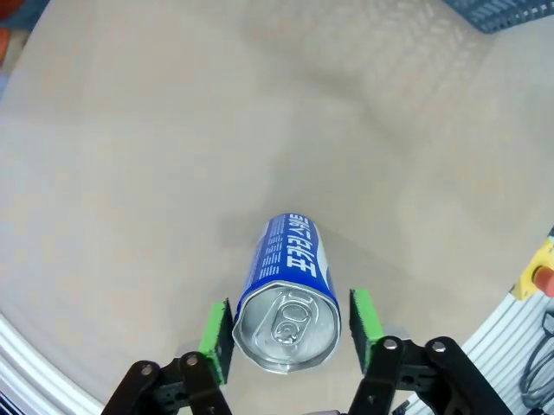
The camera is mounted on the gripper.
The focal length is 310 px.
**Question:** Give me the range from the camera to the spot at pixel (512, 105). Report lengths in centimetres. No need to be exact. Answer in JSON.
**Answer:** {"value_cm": 23}

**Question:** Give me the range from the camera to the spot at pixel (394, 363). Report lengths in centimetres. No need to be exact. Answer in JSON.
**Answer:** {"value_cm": 9}

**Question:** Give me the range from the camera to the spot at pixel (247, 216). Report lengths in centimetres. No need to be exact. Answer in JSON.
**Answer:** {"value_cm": 26}

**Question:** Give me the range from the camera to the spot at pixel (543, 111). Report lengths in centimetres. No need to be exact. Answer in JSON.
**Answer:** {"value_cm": 22}

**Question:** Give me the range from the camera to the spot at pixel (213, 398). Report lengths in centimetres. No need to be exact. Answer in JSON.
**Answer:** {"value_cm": 8}

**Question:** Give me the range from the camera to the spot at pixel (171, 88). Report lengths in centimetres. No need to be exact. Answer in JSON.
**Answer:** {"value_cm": 24}

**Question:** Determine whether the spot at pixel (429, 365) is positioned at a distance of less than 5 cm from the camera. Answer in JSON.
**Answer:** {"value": false}

